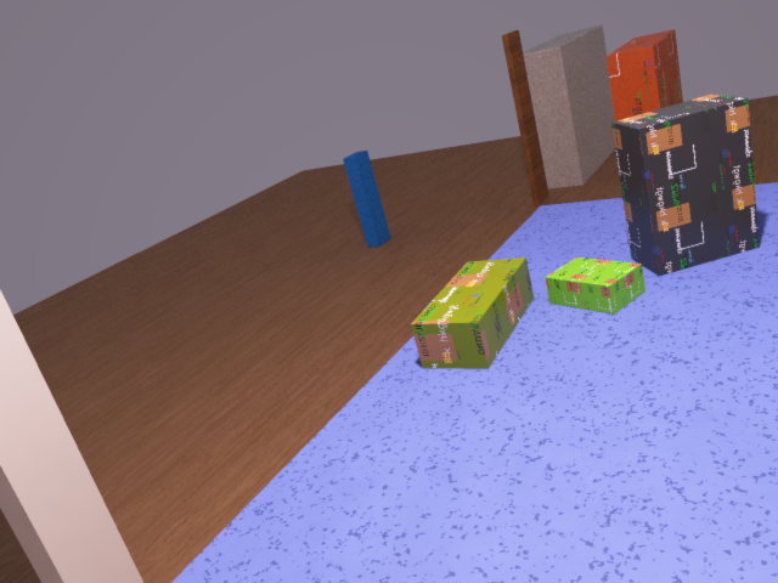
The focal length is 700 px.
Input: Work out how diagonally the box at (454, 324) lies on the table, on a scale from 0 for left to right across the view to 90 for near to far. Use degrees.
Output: 63 deg
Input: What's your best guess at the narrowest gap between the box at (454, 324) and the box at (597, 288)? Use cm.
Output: 3.2 cm
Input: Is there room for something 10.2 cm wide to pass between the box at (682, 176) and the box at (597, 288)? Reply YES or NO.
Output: NO
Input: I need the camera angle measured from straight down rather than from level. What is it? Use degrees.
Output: 70 deg
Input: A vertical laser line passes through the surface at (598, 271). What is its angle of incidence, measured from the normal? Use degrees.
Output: 0 deg
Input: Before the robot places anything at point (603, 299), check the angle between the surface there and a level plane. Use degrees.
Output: 90 deg
